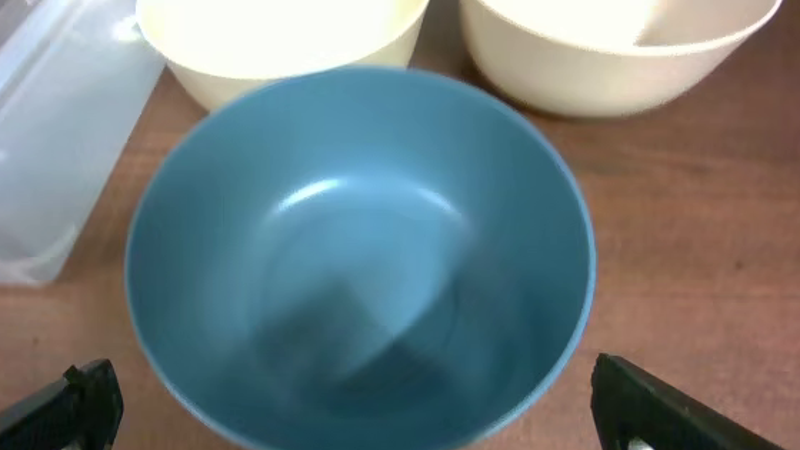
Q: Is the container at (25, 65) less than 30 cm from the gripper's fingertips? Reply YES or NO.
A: YES
